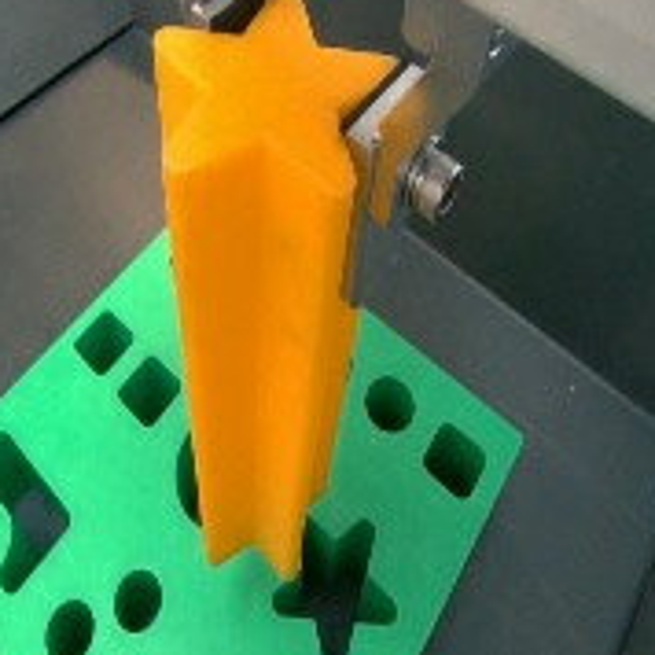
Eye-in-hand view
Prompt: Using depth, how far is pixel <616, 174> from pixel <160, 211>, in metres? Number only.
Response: 0.309

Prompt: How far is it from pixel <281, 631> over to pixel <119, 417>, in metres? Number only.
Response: 0.120

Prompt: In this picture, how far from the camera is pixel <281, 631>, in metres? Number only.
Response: 0.256

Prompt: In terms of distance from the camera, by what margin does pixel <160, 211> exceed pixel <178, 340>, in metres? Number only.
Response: 0.115

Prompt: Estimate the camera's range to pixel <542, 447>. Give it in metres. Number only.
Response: 0.368

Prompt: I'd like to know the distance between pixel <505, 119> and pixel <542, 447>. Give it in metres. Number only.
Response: 0.153

